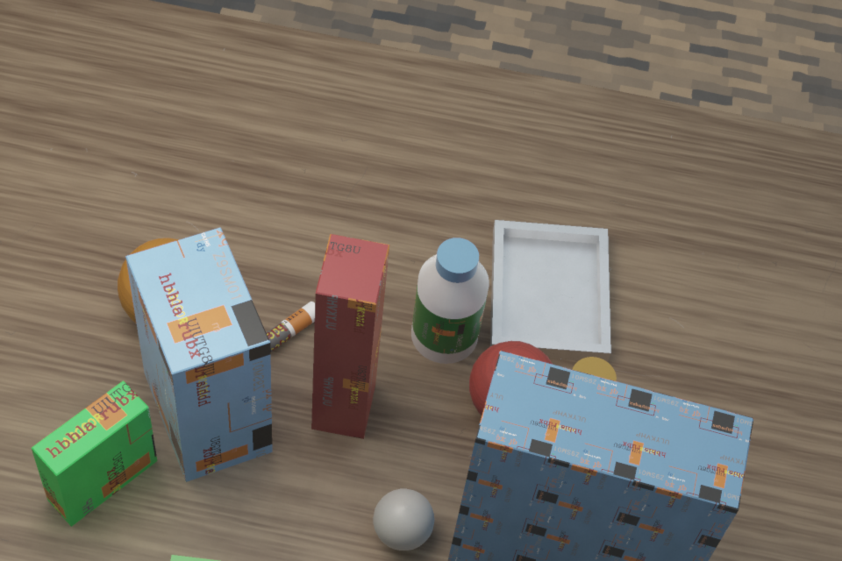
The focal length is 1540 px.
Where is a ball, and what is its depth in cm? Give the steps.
Location: (403, 519)
Edge pixels: (403, 489), (403, 550)
Apparent span = 550 − 489 = 61 px
Physical span ≈ 4.1 cm
Distance from the camera = focal length × physical span / apparent span = 1540 × 4.1 / 61 = 103.5 cm
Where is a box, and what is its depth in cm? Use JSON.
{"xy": [203, 352], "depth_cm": 98.0}
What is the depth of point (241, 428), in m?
1.071
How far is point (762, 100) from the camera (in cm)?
235.1
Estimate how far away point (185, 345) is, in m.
0.982
